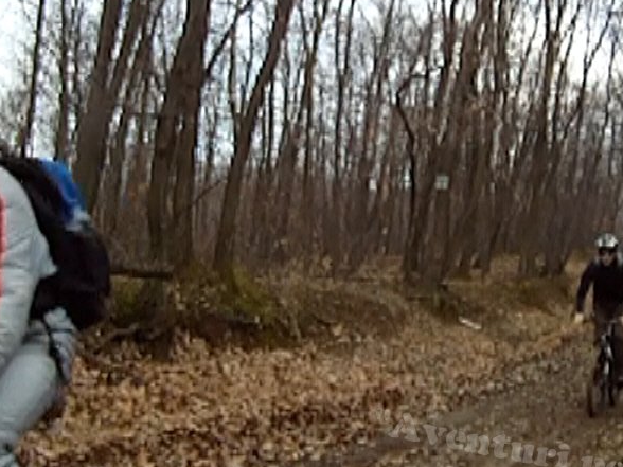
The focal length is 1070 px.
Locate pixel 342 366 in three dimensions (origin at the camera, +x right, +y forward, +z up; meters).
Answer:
(0.43, 14.27, -1.72)

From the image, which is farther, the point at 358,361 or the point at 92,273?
the point at 358,361

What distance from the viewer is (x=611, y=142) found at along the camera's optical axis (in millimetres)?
64356

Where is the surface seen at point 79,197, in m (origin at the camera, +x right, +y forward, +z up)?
(-0.80, 3.75, 0.13)

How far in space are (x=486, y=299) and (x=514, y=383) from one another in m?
11.7

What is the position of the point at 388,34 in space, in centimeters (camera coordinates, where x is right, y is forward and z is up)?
(236, 3226, 609)

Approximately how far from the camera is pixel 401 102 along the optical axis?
81.9 feet

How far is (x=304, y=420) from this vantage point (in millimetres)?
10475

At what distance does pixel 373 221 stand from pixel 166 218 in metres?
21.3

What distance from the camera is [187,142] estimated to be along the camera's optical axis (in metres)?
14.1

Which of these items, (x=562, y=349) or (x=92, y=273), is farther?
(x=562, y=349)

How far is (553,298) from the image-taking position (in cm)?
3070

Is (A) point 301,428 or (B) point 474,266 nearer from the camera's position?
(A) point 301,428

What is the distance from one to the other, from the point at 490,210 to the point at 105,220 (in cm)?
1406

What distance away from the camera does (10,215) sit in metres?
3.39

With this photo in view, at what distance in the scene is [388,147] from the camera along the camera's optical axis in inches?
1358

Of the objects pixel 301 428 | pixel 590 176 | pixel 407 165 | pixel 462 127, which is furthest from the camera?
pixel 590 176

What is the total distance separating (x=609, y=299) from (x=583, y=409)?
50.7 inches

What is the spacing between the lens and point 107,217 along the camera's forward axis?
2675 cm

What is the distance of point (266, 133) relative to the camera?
32184 mm

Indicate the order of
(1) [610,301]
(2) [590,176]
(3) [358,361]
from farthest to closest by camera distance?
(2) [590,176] → (3) [358,361] → (1) [610,301]

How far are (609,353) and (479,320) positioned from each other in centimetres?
1092

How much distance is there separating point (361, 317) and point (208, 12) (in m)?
6.32
